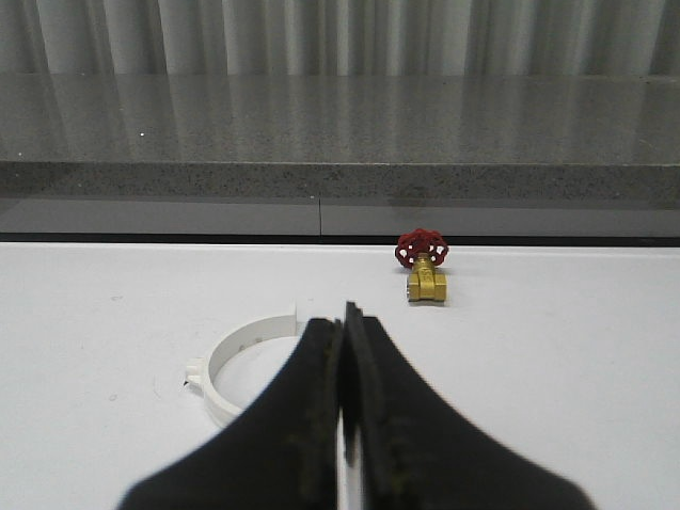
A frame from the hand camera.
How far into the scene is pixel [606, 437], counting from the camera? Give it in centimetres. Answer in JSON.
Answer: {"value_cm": 33.7}
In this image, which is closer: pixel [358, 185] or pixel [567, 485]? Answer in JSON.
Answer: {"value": "pixel [567, 485]"}
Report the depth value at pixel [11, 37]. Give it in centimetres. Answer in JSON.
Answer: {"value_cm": 108.3}
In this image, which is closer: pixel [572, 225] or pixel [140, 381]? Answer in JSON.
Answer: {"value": "pixel [140, 381]"}
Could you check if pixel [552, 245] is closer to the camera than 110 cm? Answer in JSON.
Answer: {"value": true}
